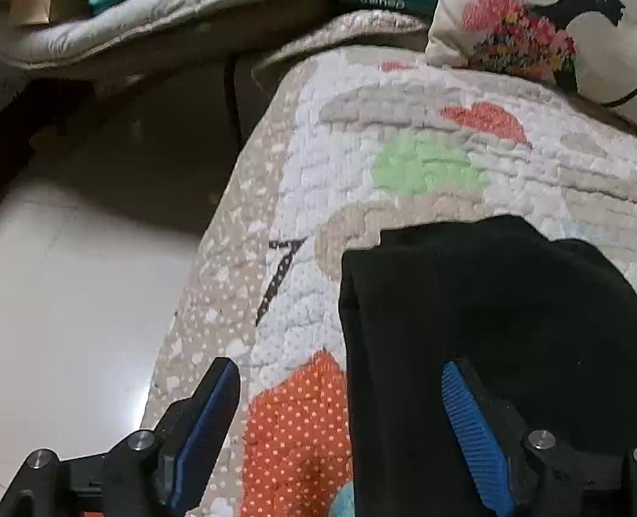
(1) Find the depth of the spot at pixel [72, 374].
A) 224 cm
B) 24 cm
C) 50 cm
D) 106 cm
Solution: C) 50 cm
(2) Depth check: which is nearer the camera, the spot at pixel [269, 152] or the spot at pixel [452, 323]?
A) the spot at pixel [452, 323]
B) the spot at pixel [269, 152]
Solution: A) the spot at pixel [452, 323]
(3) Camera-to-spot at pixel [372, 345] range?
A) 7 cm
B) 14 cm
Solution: B) 14 cm
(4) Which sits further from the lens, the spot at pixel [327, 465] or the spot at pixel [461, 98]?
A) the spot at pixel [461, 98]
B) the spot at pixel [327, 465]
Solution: A) the spot at pixel [461, 98]
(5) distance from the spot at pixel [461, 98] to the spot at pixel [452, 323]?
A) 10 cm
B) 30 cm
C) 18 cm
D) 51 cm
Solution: B) 30 cm
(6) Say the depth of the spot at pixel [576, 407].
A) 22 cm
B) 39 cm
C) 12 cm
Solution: C) 12 cm
